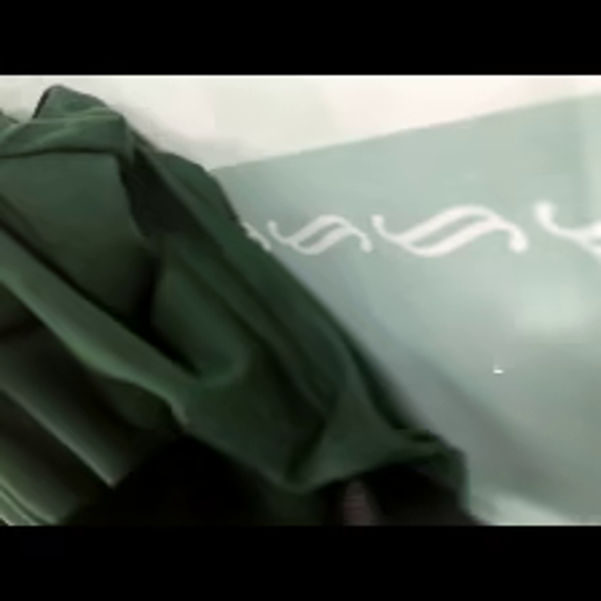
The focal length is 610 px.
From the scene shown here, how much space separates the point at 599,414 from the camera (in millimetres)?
105

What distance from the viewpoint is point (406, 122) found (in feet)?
0.350

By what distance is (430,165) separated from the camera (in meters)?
0.107

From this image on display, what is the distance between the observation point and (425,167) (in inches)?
4.23
